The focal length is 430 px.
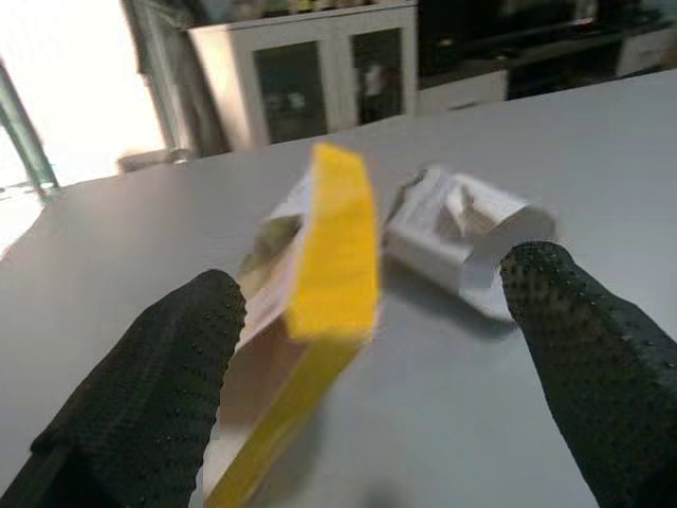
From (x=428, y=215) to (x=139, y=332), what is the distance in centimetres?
20.8

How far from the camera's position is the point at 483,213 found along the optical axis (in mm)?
246

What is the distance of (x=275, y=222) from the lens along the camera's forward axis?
20.1 cm

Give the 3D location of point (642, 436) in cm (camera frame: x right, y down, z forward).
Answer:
(4.3, 2.6, 6.0)

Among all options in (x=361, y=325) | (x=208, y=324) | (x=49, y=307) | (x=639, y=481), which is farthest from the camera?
(x=49, y=307)

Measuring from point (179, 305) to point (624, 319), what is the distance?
0.075 metres

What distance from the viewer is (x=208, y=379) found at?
0.080m

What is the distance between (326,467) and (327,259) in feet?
0.298

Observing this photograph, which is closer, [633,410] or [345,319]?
[633,410]

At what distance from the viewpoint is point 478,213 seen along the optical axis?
0.813 ft

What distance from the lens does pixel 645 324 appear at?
66 mm

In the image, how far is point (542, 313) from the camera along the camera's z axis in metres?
0.085

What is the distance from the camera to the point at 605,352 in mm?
67

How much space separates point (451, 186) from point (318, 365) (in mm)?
189

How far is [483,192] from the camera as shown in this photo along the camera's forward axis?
0.262m

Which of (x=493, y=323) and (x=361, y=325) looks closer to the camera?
(x=361, y=325)

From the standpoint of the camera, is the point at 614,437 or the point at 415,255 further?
the point at 415,255

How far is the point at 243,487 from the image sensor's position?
138 millimetres

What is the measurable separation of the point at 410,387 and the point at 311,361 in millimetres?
107

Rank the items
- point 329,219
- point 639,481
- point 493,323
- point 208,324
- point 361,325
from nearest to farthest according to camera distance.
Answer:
point 639,481 < point 208,324 < point 361,325 < point 329,219 < point 493,323

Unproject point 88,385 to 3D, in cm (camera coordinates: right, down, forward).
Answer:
(-3.7, 2.0, 6.3)

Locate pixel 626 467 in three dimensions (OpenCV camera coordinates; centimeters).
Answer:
(4.2, 3.1, 6.2)

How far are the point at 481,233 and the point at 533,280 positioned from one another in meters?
0.155
